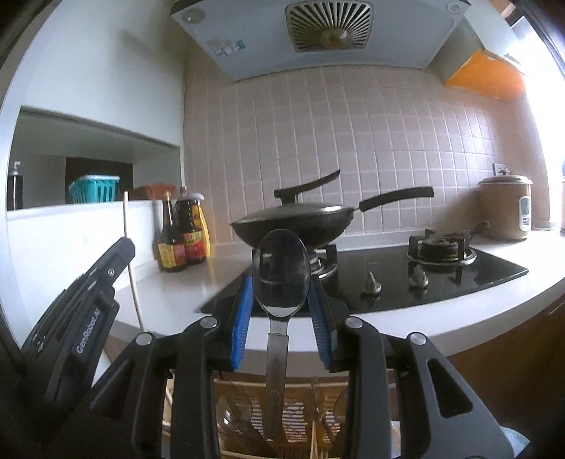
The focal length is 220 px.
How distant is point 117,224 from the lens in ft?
1.70

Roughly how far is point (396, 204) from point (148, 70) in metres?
1.12

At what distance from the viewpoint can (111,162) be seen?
765mm

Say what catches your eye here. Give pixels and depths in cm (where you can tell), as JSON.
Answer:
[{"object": "brown slotted utensil basket", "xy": [290, 413], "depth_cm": 14.7}, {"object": "brown rice cooker", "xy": [505, 208]}, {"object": "lidded black wok", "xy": [293, 219], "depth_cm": 41.5}, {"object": "metal spoon", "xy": [281, 272], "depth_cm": 12.8}, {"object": "black gas hob", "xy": [424, 279], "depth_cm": 32.8}, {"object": "chopstick", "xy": [132, 282]}]

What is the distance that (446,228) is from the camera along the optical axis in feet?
2.33

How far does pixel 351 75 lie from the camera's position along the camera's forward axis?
27.58 inches

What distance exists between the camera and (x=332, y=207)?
0.43 metres

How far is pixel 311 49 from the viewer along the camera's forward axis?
630 mm

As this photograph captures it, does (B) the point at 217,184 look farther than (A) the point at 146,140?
Yes

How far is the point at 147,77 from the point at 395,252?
1.10 m

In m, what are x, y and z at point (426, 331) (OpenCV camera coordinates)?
(0.195, 0.136, 0.221)

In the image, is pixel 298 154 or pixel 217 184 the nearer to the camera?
pixel 298 154

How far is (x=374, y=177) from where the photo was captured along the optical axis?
75.0 centimetres

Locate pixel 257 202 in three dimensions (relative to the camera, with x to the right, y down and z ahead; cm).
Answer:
(-9.3, -10.9, 84.1)

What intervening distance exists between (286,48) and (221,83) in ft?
1.12

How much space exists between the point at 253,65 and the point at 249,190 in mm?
532

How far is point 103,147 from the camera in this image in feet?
1.95

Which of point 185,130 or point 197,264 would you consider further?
point 185,130
